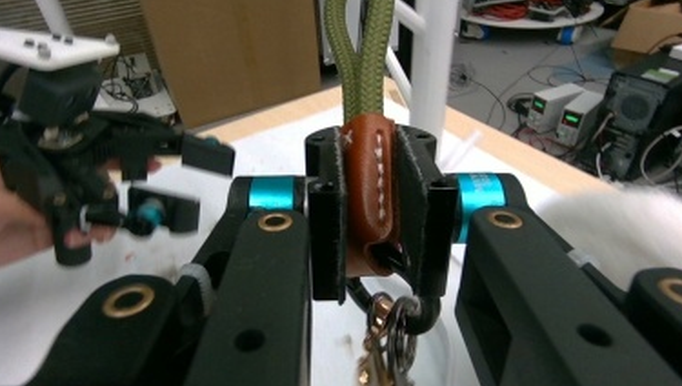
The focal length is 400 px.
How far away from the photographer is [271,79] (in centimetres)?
189.5

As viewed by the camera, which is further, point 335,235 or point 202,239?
point 202,239

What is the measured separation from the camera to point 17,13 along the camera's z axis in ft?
5.656

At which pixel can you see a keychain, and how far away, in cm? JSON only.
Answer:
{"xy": [371, 192], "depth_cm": 9.8}

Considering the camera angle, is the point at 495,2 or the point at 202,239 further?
the point at 495,2

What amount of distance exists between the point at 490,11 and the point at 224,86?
6.277 feet

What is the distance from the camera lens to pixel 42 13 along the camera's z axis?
1607 millimetres

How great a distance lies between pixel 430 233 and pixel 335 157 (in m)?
0.028

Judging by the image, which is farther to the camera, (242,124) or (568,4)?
(568,4)

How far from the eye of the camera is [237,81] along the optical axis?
182.7 centimetres

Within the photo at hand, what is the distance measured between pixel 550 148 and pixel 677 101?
1.324 ft

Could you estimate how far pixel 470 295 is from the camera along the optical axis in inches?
3.19

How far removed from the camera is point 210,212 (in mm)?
387

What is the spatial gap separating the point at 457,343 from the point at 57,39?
0.307 metres

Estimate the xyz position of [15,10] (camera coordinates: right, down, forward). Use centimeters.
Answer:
(-145.3, -81.6, 171.4)

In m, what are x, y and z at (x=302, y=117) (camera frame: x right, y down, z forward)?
(-0.052, -0.103, 0.538)

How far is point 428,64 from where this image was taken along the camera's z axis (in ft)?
0.687

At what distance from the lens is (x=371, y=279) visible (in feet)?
1.010
